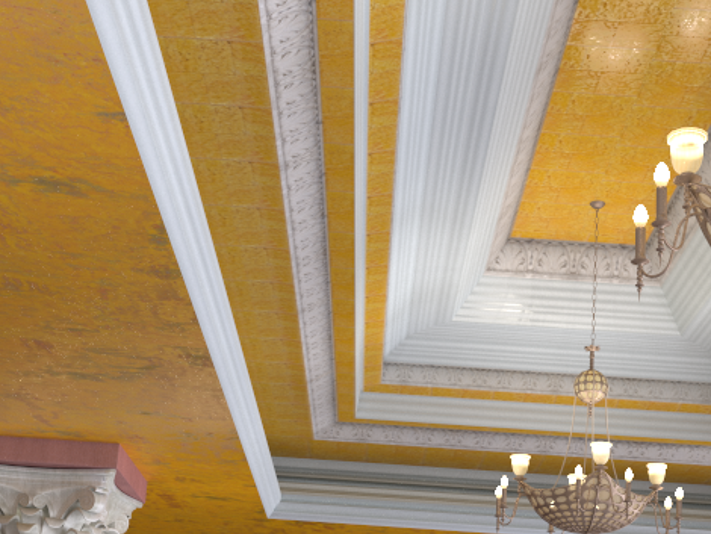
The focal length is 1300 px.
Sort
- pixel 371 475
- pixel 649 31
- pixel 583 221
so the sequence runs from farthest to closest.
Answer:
pixel 371 475, pixel 583 221, pixel 649 31

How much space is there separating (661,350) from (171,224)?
5.25 meters

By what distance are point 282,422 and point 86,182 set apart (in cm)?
498

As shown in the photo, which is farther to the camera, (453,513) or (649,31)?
(453,513)

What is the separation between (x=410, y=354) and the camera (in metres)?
9.18

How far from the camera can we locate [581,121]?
23.8ft

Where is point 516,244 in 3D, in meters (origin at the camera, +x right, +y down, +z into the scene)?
(1.06, -0.13, 8.73)

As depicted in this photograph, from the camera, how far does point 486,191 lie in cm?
717

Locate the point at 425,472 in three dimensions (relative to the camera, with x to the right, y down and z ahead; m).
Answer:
(0.55, 1.61, 10.05)

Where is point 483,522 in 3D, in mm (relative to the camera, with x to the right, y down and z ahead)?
(954, 1895, 9485)

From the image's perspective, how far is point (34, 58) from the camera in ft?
11.9

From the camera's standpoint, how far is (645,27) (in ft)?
21.0

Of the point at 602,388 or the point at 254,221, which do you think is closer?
the point at 254,221

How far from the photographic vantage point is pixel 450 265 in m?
7.96

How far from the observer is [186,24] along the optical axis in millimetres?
4489

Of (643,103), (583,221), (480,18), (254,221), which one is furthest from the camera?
(583,221)

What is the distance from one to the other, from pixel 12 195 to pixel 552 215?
15.0 ft

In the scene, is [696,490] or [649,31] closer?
[649,31]

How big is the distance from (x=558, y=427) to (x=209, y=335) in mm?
4140

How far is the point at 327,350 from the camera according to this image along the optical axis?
7787 mm

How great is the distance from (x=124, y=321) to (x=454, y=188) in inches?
84.5

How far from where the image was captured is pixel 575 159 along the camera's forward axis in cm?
766

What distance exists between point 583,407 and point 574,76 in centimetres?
313
